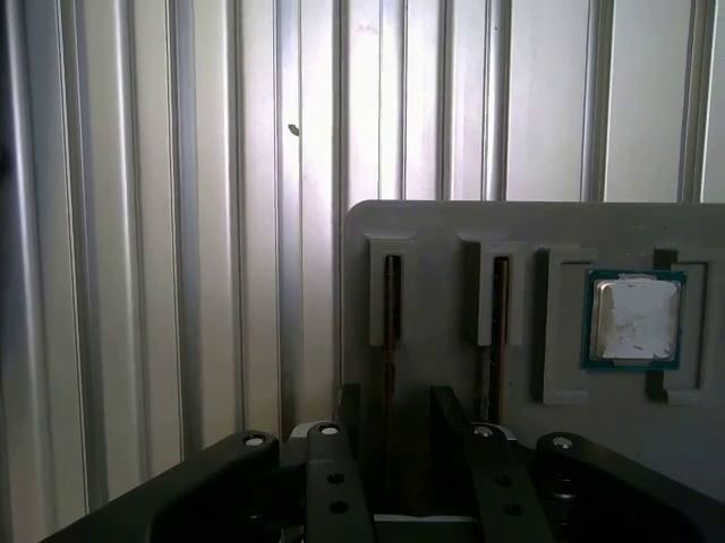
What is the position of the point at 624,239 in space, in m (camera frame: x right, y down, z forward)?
(0.098, -0.014, 0.167)

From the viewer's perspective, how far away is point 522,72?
17.0 centimetres

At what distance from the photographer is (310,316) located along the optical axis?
178mm

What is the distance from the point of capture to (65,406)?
0.179 m

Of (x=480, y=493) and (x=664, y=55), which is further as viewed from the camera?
(x=664, y=55)

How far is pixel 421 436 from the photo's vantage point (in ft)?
0.567

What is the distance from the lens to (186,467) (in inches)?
3.70

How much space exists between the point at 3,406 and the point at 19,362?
0.78 inches

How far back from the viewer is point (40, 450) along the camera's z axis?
181mm

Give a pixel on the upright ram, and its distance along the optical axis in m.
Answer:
[390, 296], 0.151 m

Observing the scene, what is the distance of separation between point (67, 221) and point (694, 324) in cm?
24.1

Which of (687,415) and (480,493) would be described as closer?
(480,493)

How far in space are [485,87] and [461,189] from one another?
0.040 meters

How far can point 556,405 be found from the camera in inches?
6.84

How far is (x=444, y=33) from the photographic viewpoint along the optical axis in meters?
0.168

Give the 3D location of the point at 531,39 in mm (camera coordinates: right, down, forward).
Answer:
(64, -91, 169)

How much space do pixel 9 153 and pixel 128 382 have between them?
3.89 inches
